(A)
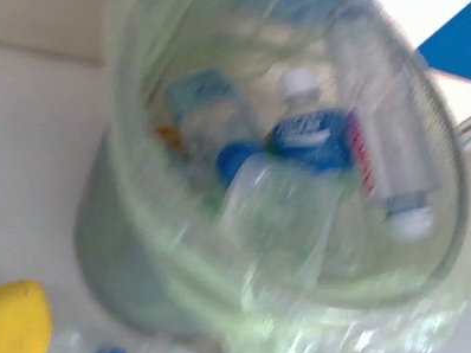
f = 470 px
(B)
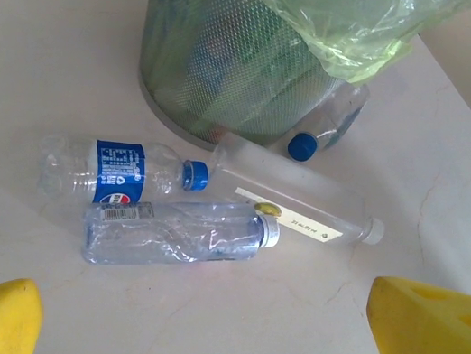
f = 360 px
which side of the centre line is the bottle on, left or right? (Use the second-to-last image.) Right
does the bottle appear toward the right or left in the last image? Left
